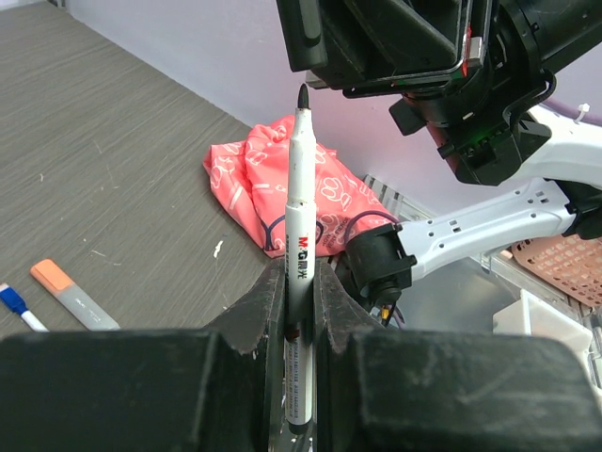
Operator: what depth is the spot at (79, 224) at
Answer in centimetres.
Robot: Close to 46.3 centimetres.
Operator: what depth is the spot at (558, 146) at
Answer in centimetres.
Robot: Close to 29.8 centimetres.
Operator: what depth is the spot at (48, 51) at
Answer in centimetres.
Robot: Close to 62.4 centimetres.
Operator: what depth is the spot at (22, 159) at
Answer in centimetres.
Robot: Close to 48.5 centimetres.
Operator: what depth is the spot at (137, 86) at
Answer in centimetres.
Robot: Close to 66.0 centimetres.
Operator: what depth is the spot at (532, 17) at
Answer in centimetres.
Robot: Close to 19.8 centimetres.
